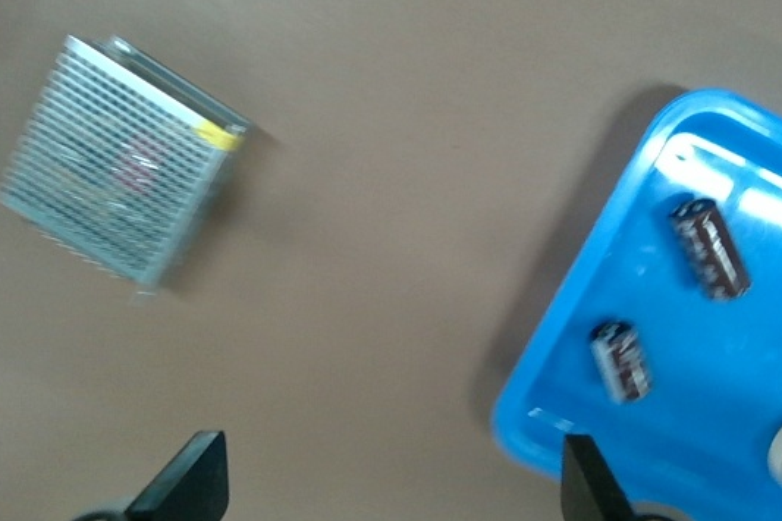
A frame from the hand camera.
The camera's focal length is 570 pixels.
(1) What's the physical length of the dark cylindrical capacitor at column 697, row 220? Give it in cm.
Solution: 6.5 centimetres
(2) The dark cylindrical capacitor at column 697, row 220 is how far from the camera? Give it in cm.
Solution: 33.8 centimetres
